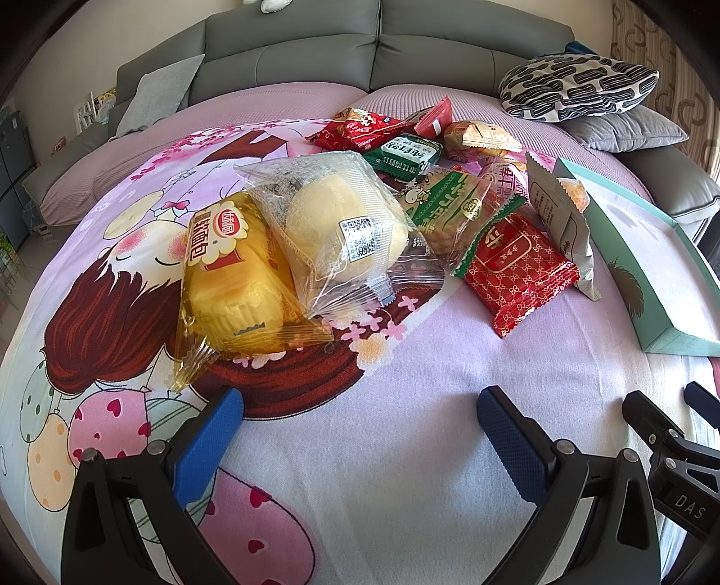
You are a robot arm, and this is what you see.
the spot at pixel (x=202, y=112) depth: 51.8 centimeters
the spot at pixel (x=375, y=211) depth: 10.6 centimeters
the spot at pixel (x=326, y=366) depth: 11.4 centimeters
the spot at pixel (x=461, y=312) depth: 13.1 centimeters
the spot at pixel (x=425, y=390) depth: 10.7 centimeters
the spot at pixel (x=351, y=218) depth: 10.0 centimeters
